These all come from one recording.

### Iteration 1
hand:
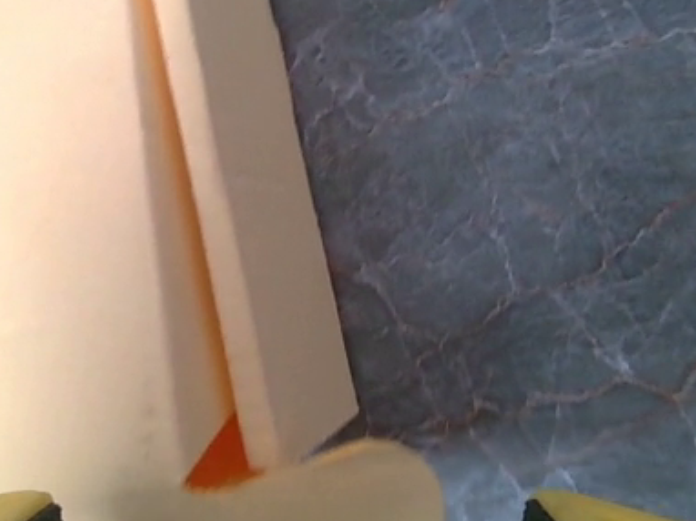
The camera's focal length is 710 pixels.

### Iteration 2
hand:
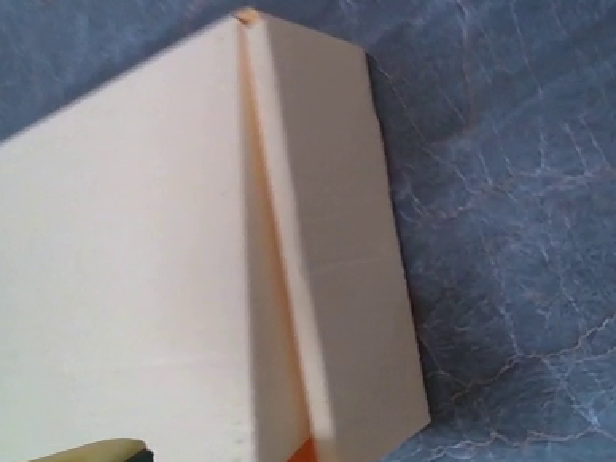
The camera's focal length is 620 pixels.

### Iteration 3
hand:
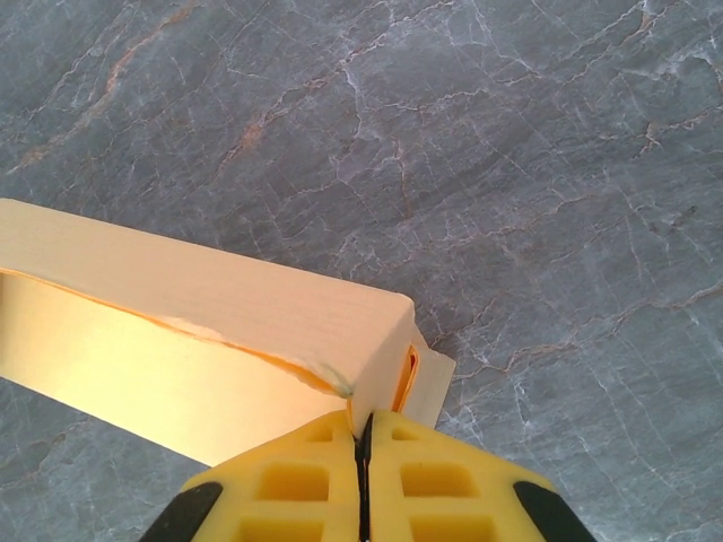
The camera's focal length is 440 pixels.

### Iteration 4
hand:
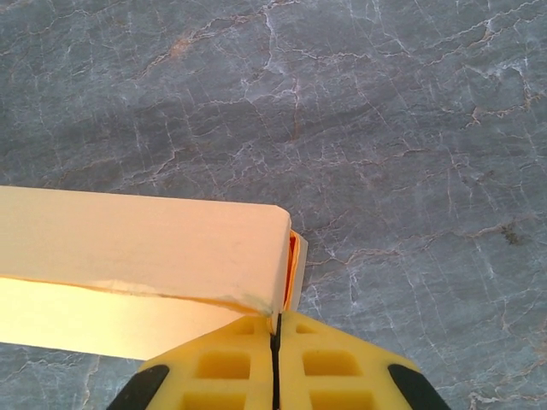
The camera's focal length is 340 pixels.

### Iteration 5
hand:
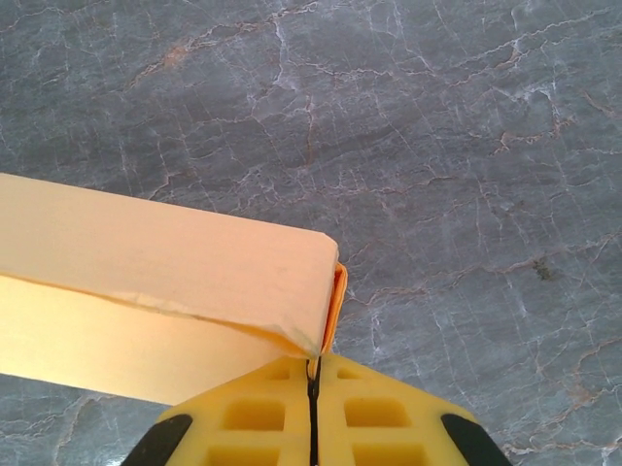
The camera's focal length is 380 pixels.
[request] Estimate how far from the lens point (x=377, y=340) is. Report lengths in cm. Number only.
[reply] 19.6
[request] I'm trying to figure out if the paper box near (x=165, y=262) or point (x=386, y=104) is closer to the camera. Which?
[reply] paper box near (x=165, y=262)
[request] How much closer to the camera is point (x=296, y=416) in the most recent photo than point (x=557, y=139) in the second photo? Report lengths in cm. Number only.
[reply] 7.0
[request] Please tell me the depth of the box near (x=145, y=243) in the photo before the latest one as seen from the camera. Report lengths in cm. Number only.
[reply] 9.8
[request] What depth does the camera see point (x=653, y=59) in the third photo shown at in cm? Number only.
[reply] 18.9
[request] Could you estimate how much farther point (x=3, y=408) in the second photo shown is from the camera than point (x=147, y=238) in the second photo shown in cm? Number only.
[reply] 4.6
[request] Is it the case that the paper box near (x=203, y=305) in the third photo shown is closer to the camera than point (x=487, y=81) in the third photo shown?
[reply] yes
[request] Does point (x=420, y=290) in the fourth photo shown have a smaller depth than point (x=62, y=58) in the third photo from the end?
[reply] yes
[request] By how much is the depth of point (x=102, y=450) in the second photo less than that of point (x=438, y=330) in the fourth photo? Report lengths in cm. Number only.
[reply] 9.9
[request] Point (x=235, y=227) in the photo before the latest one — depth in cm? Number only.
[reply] 10.0
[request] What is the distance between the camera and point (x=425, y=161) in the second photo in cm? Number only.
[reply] 15.7
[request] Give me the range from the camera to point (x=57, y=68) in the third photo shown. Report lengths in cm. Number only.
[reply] 29.3
